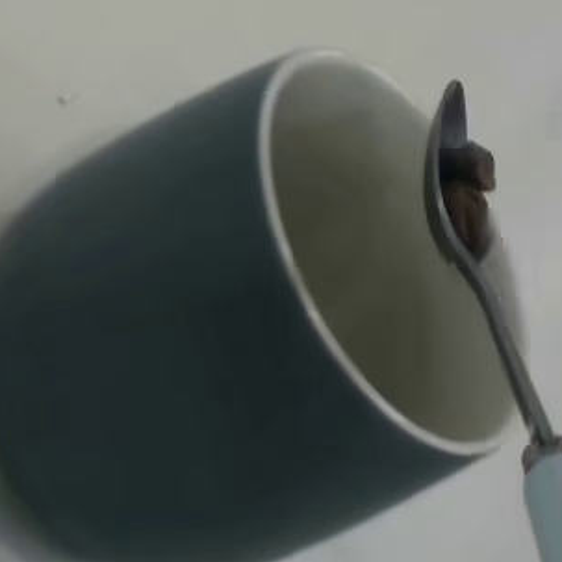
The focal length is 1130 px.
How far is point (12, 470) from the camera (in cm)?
22.5
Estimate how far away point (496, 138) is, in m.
0.47
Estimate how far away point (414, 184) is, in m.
0.22
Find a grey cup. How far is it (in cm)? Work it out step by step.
Pixel: (158, 381)
Opposite edges: (135, 130), (326, 536)
Span in pixels = sqrt((326 - 135)**2 + (536 - 130)**2) = 449 px
Actual span ~ 8.3 cm
Distance from the camera = focal length * actual span / span in pixels = 1130 * 8.3 / 449 = 20.9 cm
